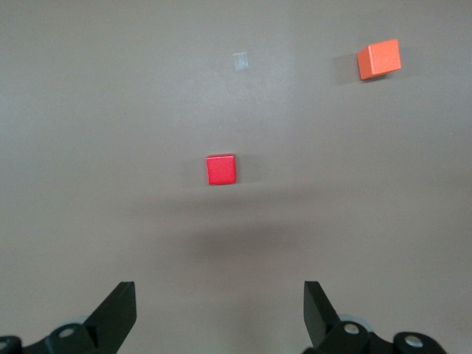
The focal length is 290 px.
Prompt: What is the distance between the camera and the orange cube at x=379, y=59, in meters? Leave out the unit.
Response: 0.473

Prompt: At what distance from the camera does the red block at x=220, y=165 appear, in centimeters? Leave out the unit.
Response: 50.2

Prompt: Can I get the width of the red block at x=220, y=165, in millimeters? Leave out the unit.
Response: 49

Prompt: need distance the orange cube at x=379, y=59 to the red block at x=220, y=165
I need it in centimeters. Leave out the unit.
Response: 32.2

